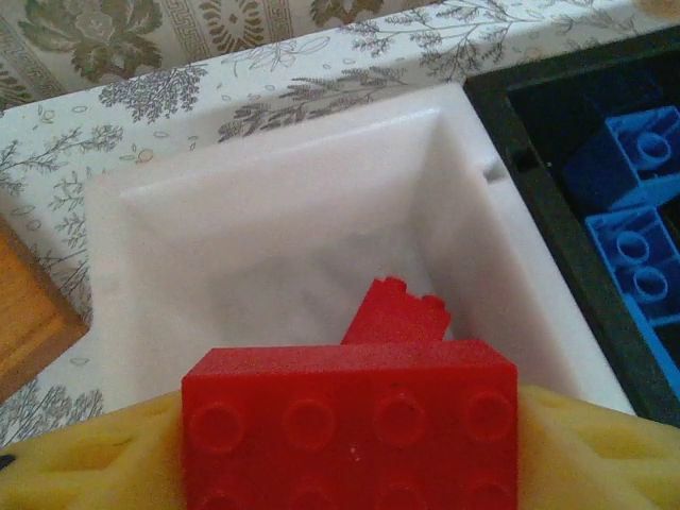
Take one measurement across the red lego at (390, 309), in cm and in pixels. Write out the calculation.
Physical span ≈ 3.2 cm
Edge pixels: (357, 311), (444, 308)
Span in the image = √((444 − 357)² + (311 − 308)²) = 87 px
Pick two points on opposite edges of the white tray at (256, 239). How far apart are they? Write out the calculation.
Physical span ≈ 12.6 cm
Edge pixels: (89, 245), (546, 248)
Span in the image = √((546 − 89)² + (248 − 245)²) = 457 px
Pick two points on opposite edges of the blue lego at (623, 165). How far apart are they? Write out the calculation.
Physical span ≈ 3.7 cm
Edge pixels: (617, 117), (629, 207)
Span in the image = √((629 − 617)² + (207 − 117)²) = 91 px
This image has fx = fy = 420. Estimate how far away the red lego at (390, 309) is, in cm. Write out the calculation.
Depth = focal length × physical span ÷ span in the image = 420 × 3.2 ÷ 87 = 15.4 cm
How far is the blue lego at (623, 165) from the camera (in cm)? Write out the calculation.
Depth = focal length × physical span ÷ span in the image = 420 × 3.7 ÷ 91 = 17.1 cm
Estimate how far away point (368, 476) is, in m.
0.070
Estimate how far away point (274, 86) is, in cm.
23.1
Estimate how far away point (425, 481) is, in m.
0.071
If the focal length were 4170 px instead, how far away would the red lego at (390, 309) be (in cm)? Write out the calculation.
Depth = focal length × physical span ÷ span in the image = 4170 × 3.2 ÷ 87 = 153.4 cm
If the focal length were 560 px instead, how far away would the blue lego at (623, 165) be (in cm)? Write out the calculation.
Depth = focal length × physical span ÷ span in the image = 560 × 3.7 ÷ 91 = 22.8 cm
